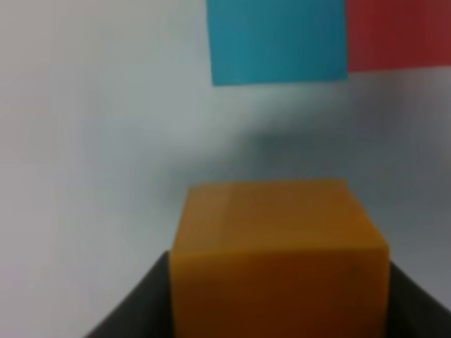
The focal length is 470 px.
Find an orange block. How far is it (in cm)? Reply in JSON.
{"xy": [279, 260], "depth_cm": 10.4}
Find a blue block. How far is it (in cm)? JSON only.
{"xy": [275, 19], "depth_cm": 17.6}
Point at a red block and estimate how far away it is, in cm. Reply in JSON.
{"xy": [419, 15], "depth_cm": 17.1}
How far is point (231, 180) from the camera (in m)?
0.189
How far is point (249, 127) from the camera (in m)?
0.185
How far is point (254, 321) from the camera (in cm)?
10.7
